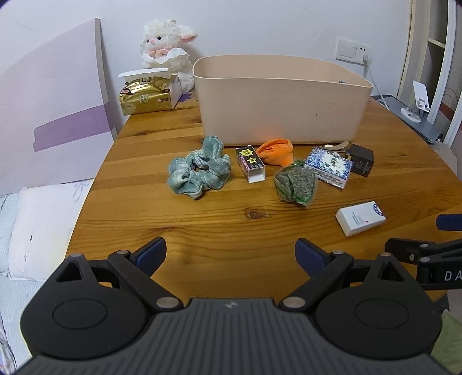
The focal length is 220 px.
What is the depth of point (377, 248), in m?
0.198
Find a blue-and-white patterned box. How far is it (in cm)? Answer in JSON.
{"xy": [331, 168], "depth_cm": 26.4}
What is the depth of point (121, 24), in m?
0.450
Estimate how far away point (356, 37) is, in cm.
54.1
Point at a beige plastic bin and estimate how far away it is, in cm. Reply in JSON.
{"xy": [254, 99], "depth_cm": 26.6}
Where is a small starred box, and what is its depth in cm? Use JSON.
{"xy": [251, 164], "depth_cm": 27.0}
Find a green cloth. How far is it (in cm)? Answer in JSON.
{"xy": [185, 180], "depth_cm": 25.6}
